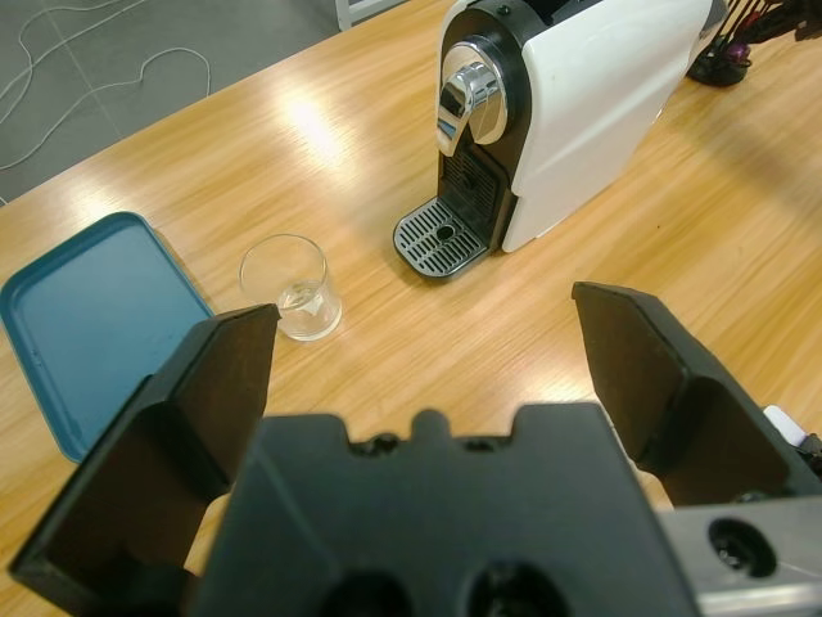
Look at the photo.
How wide is the round metal drip grille, for grasping purposes? (in millimetres) Number only. -> 82
Camera-to-white coffee machine range? (in millimetres) Number only. -> 236
